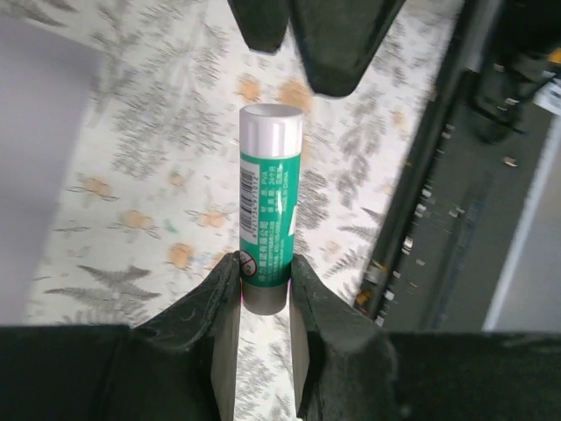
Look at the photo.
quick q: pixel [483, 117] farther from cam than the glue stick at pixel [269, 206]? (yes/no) yes
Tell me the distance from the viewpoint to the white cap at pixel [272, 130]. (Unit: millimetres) I'd say 107 millimetres.
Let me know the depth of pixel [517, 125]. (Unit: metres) Roughly 0.375 metres.
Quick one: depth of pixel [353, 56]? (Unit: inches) Depth: 3.6 inches.
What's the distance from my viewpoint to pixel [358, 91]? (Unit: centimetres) Depth: 32.4 centimetres.
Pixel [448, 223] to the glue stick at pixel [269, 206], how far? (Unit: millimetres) Somewhere around 292 millimetres.
